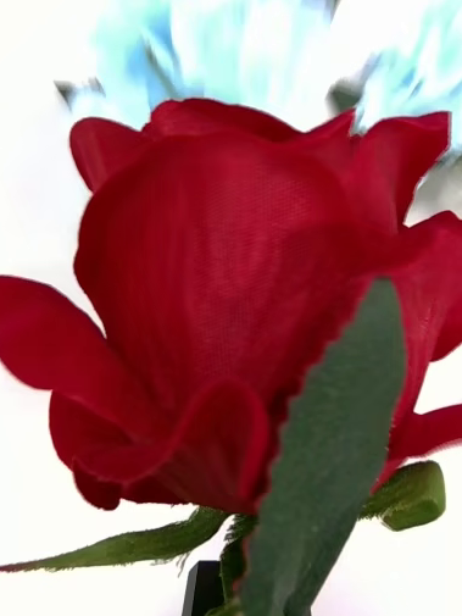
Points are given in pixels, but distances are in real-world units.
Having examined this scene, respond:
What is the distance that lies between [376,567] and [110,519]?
155 mm

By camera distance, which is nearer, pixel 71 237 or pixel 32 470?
pixel 32 470

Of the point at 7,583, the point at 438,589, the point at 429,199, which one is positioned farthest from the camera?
the point at 429,199

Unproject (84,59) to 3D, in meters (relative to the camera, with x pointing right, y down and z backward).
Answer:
(-0.078, -0.132, -0.265)

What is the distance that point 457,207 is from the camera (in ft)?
1.176

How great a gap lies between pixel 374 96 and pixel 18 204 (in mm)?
198

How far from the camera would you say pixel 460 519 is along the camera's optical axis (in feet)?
0.961

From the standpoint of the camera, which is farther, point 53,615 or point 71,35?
point 71,35

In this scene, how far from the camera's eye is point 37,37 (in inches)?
10.11

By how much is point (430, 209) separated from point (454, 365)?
0.374ft

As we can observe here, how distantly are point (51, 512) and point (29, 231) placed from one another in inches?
5.11

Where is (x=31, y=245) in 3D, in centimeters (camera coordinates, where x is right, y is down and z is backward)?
(-9.4, -2.9, -23.1)

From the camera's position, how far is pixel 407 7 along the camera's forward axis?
0.389m

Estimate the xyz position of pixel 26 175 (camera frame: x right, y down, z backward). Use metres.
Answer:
(-0.099, -0.064, -0.238)

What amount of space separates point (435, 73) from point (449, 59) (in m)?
0.012

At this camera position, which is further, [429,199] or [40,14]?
[429,199]

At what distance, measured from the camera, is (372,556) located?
26.2cm

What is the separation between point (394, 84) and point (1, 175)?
0.695ft

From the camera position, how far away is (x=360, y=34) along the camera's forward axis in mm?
358

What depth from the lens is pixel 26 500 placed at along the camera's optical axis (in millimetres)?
204

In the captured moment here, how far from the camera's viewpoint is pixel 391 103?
0.268 meters

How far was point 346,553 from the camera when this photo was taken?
0.256m

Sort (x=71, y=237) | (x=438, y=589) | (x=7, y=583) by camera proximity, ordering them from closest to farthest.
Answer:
(x=7, y=583), (x=71, y=237), (x=438, y=589)
